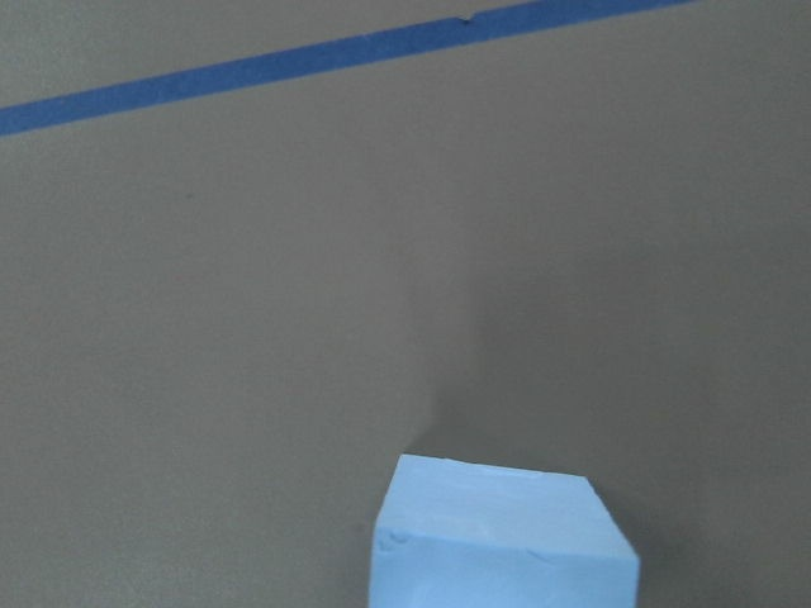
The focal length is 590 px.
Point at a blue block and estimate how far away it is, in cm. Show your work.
Pixel: (469, 535)
Edges: (375, 531), (619, 531)
Span in the image = 619 - 375 = 244 px
Physical span ≈ 6.2 cm
Depth = focal length · physical span / span in the image = 590 · 6.2 / 244 = 15.0 cm
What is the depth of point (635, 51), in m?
0.20
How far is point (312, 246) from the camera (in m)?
0.20
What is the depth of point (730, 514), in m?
0.19
